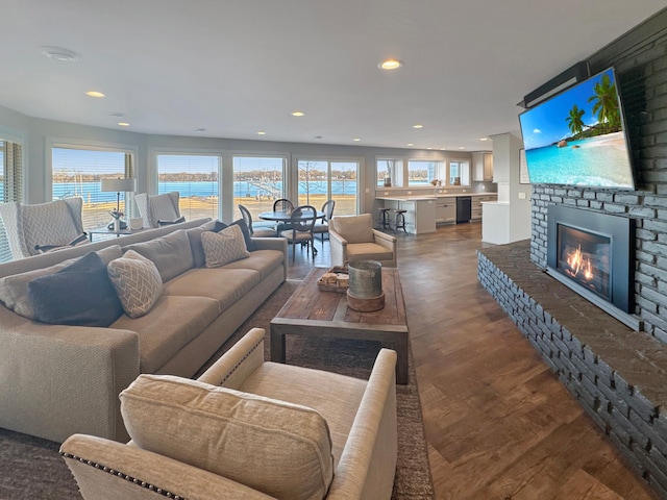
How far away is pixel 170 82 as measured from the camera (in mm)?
3498

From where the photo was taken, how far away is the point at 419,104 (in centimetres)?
447

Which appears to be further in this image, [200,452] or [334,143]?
[334,143]

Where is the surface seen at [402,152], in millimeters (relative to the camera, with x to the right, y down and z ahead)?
(1918, -2696, 10188)

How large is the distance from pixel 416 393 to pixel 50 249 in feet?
13.4

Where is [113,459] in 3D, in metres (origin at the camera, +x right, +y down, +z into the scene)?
(-0.52, 0.50, 0.87)

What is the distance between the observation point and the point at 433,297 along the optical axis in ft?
13.6

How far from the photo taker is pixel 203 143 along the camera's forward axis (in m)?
7.61

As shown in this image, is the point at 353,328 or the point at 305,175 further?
the point at 305,175

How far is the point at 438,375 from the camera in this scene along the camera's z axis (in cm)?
249

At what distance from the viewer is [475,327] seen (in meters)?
3.29

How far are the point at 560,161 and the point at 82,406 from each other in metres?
3.70

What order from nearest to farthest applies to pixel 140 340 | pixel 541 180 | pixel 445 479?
pixel 445 479
pixel 140 340
pixel 541 180

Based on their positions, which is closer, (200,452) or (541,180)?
(200,452)

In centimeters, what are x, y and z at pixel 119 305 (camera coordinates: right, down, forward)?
(-134, 35, 231)

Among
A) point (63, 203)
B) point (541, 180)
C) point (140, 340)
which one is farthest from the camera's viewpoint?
point (63, 203)

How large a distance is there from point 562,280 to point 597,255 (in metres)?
0.57

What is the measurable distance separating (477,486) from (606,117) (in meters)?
2.37

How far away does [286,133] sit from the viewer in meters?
7.01

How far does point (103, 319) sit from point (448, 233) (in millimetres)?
8098

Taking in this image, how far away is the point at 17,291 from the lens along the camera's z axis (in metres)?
1.91

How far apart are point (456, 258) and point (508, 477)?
4798mm

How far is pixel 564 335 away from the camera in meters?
2.33
